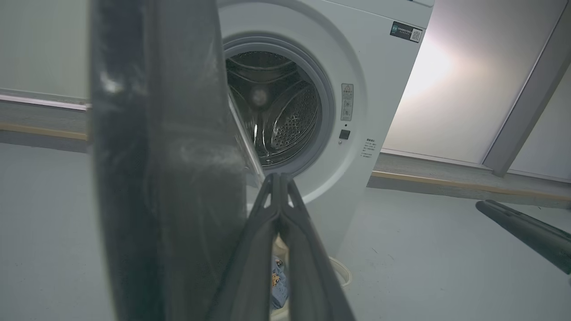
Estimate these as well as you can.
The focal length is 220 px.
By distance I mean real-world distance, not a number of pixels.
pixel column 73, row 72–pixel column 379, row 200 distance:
6.4 feet
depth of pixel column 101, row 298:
1.7 feet
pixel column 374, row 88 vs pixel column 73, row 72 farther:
pixel column 73, row 72
